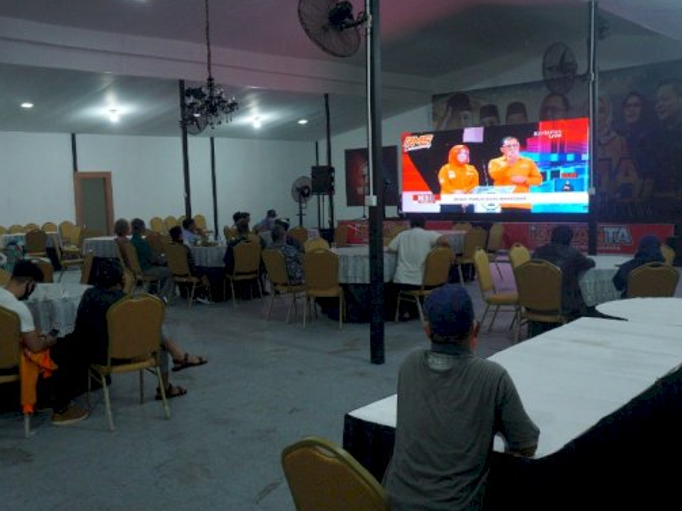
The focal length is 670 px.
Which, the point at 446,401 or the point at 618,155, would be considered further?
the point at 618,155

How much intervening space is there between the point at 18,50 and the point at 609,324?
9587mm

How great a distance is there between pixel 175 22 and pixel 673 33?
25.4ft

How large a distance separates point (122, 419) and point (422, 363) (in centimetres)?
306

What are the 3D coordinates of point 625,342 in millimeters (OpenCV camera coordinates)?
(1227, 377, 2973)

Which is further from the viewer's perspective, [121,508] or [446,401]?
[121,508]

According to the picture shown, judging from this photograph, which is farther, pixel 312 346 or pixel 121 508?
pixel 312 346

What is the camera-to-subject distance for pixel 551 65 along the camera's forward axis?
329 inches

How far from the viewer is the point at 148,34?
1102 centimetres

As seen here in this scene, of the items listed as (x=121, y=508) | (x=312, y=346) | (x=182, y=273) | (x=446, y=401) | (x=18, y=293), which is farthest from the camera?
(x=182, y=273)

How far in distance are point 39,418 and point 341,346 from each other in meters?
2.78

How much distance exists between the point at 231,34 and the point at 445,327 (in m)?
10.7

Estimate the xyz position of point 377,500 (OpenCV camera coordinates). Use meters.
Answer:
(0.08, 0.53, 1.44)

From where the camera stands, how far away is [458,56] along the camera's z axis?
15118mm

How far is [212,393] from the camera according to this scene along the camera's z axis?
4793 mm

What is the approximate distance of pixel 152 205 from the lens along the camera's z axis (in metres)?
16.9

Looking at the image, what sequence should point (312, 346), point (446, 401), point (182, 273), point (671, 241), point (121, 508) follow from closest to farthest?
point (446, 401), point (121, 508), point (312, 346), point (182, 273), point (671, 241)

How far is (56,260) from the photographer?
1105cm

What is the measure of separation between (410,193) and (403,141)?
102 cm

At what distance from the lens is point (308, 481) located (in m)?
1.58

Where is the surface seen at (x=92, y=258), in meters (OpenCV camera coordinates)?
(-2.94, 0.03, 7.72)

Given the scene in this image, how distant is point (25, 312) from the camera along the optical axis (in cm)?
395

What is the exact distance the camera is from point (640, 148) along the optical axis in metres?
13.4
